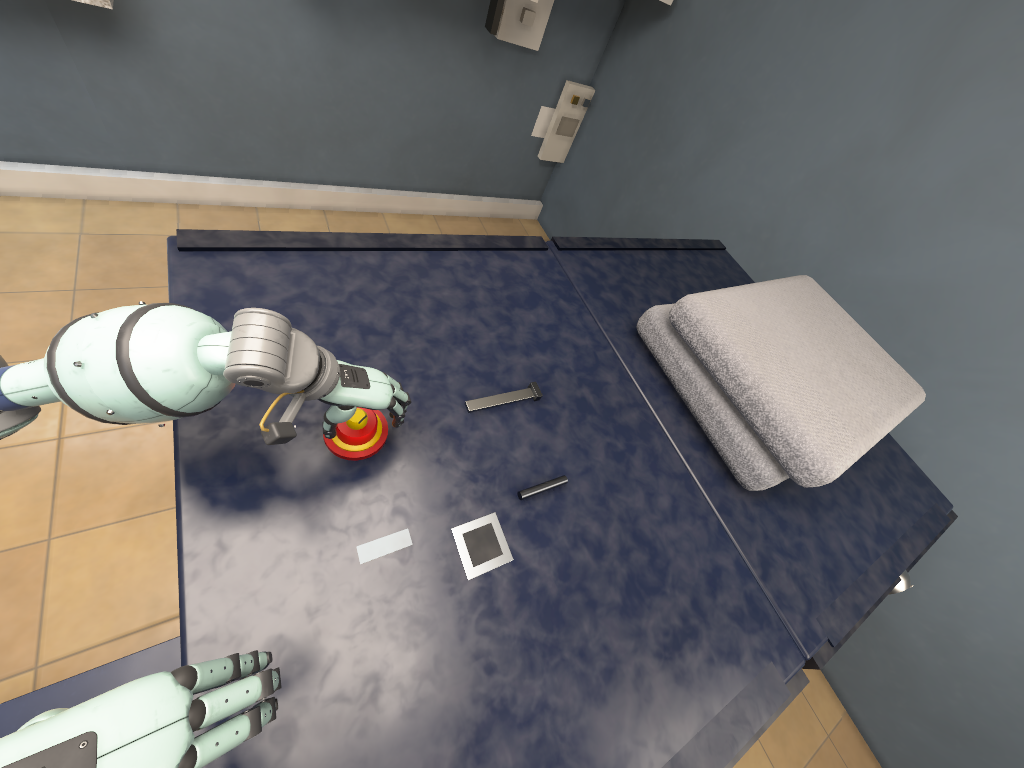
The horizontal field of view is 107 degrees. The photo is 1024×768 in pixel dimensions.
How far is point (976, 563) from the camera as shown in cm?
122.9

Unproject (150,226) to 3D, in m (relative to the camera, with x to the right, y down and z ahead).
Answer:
(-1.679, -0.732, 1.775)

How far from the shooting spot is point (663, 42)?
183.0 centimetres

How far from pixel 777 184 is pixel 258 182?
2.437 m

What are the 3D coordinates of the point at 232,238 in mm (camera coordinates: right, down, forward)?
(-553, -288, 756)

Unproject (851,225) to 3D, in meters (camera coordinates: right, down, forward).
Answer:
(1.202, -0.561, 1.353)

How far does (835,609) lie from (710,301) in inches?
26.88

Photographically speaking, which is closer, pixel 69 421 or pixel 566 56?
pixel 69 421

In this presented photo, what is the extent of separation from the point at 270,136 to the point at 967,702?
3.605 metres

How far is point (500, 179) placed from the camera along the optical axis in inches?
100.99

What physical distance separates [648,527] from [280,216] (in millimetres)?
2347

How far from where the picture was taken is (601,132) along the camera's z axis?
88.39 inches

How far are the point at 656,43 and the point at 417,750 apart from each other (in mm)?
2653

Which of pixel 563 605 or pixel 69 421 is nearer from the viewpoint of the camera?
pixel 563 605

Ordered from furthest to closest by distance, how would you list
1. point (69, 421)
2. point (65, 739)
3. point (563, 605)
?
point (69, 421), point (563, 605), point (65, 739)

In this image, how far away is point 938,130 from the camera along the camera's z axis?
1.145 meters

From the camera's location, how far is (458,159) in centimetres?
233.2

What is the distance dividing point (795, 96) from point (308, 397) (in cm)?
196.0

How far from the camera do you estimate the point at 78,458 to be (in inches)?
48.48

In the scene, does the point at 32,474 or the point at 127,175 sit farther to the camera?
the point at 127,175

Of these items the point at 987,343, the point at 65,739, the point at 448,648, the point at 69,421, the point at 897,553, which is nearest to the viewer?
the point at 65,739

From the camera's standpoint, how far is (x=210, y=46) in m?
1.528

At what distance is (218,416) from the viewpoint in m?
0.583
